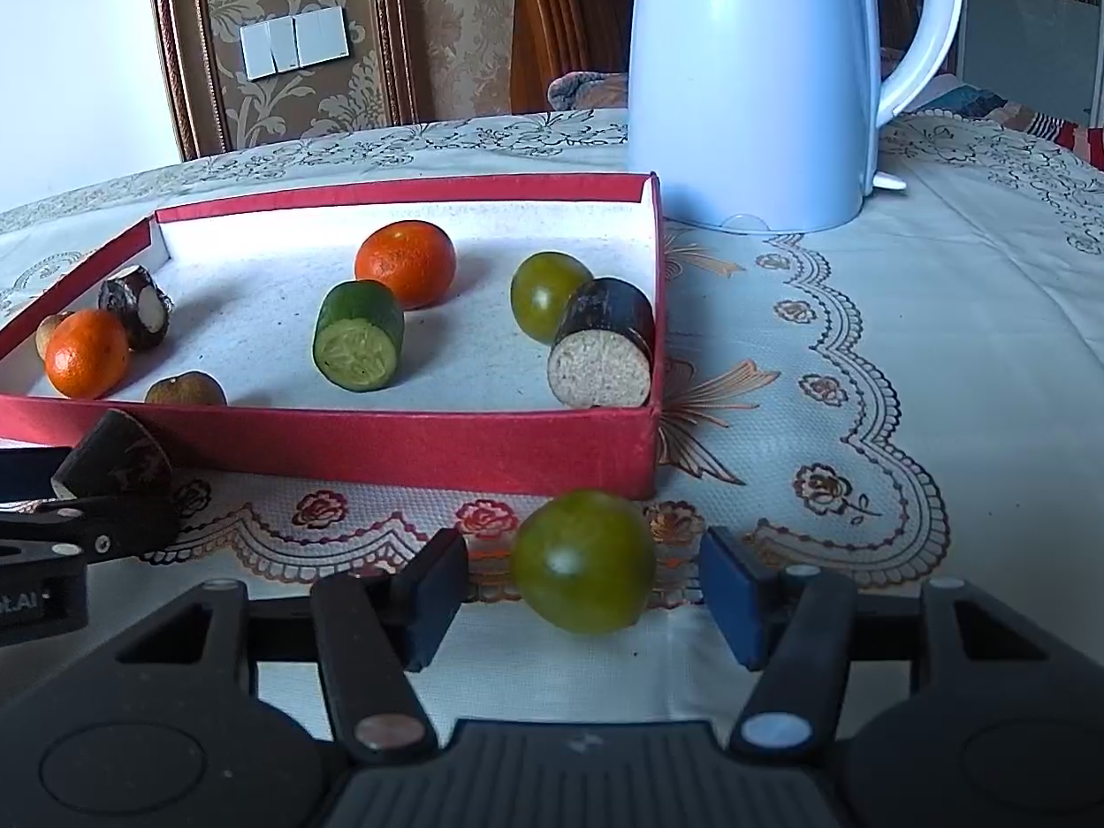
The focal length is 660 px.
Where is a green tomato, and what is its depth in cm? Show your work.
Location: (585, 554)
Edges: (511, 562), (655, 562)
Size in the image = 655 - 511 = 144 px
Real size: about 3.3 cm
Distance from the camera = focal length * real size / size in the image = 660 * 3.3 / 144 = 15.1 cm
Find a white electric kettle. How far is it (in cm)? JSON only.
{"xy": [757, 99], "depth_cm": 31.5}
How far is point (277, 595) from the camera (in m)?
0.162
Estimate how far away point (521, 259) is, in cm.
31.5
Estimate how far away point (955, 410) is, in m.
0.209
